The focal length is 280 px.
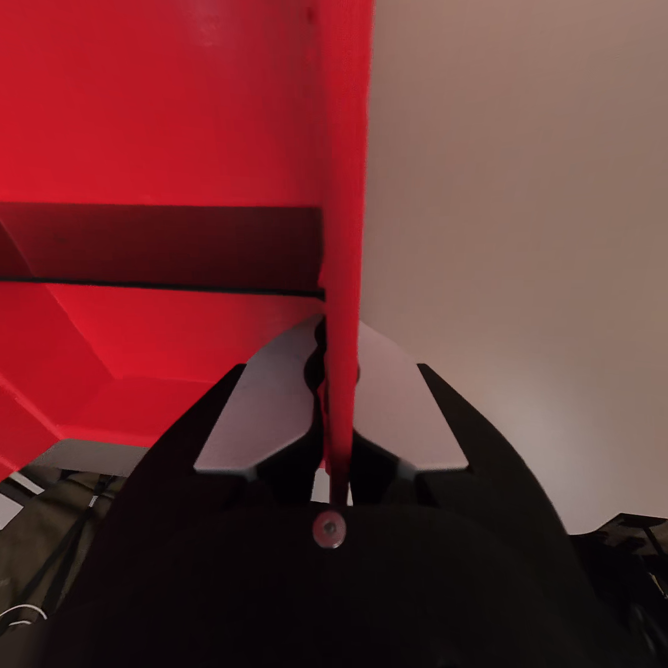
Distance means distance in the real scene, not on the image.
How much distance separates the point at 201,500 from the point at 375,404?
4.7 centimetres

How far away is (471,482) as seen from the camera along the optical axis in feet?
0.200

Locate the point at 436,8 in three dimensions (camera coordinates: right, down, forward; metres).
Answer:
(0.033, -0.104, 0.090)

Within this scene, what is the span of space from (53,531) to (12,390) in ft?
1.382

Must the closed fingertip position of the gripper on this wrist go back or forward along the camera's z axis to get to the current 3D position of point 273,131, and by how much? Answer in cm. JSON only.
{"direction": "back", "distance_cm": 3.1}

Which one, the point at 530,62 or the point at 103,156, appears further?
the point at 103,156

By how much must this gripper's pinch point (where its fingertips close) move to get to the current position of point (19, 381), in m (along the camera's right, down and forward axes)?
(-0.189, 0.036, 0.025)

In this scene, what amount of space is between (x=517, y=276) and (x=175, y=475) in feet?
0.526

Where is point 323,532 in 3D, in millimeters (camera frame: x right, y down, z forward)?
(-2, 37, 52)

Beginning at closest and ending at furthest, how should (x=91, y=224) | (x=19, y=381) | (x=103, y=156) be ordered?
(x=103, y=156) < (x=91, y=224) < (x=19, y=381)

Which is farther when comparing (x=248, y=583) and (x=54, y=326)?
(x=54, y=326)

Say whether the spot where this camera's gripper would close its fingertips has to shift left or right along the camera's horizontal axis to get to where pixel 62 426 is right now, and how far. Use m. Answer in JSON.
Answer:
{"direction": "left", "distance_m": 0.181}

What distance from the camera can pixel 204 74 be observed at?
4.19 inches

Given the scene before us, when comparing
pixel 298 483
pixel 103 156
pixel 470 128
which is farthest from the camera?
pixel 103 156

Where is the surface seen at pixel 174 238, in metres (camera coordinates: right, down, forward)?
(-0.084, -0.050, 0.147)

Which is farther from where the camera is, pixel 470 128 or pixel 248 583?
pixel 470 128

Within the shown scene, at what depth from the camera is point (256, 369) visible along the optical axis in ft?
0.308

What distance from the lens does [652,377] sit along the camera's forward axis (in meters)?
0.166

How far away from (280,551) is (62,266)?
20.7 centimetres

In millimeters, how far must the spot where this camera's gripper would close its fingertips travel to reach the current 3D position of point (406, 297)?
45

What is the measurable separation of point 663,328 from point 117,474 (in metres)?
0.559

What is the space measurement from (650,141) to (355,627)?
17.0 cm

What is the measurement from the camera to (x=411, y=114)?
10.7 cm

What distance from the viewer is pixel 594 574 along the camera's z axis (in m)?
1.135

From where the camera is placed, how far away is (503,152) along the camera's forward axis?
110 millimetres

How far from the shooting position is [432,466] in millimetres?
64

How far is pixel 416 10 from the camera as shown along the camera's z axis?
9.0 centimetres
